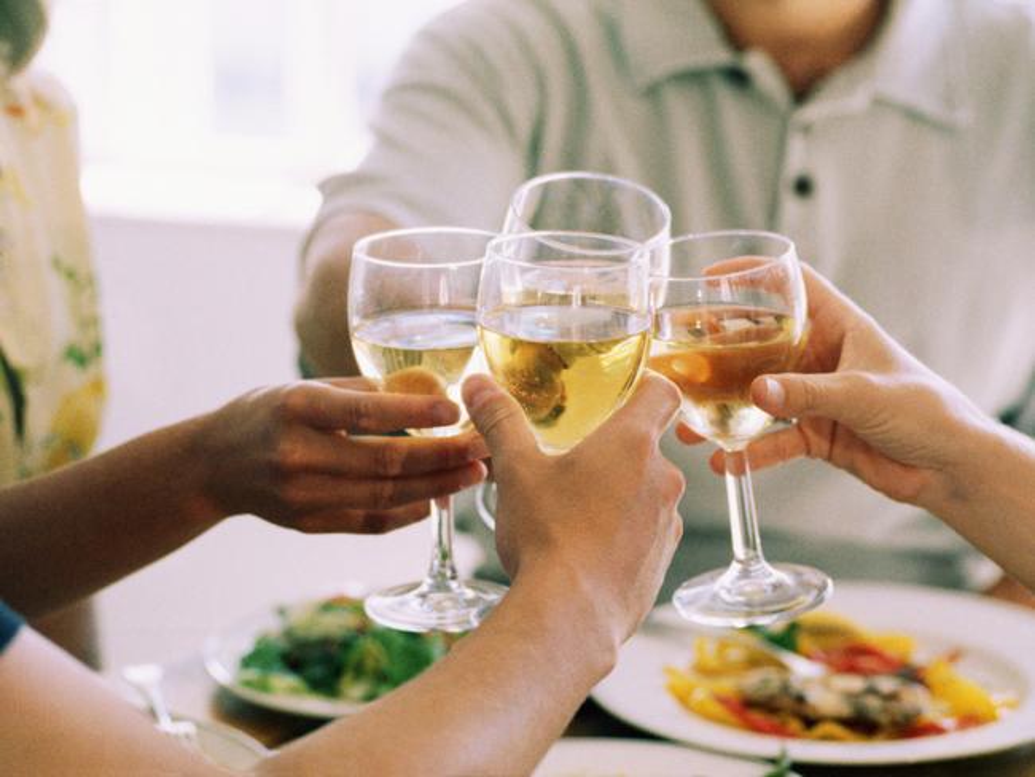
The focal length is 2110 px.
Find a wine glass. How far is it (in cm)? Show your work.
Position in the image: (422, 359)
Opposite edges: (413, 231), (438, 629)
Span in the image = √((438 - 413)² + (629 - 231)²) = 399 px
True span ≈ 16.5 cm
Depth = focal length · true span / span in the image = 2110 · 16.5 / 399 = 87.3 cm
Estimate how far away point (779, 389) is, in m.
0.866
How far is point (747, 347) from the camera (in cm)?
87.5
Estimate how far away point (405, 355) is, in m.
0.866
